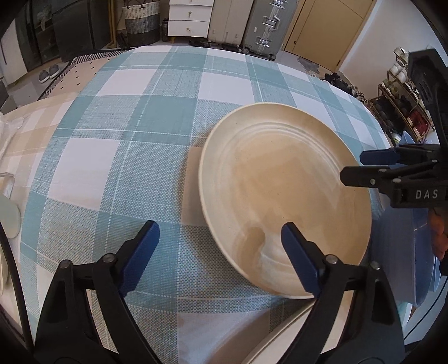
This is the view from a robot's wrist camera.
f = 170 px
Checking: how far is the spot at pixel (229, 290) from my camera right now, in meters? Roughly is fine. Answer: 0.13 meters
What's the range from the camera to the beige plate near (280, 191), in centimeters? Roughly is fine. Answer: 18 centimeters
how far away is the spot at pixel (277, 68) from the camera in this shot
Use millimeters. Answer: 340 millimeters
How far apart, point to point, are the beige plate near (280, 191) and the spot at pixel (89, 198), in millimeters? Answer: 208 millimeters
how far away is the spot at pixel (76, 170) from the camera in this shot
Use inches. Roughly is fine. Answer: 6 inches
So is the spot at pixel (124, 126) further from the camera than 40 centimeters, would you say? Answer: No
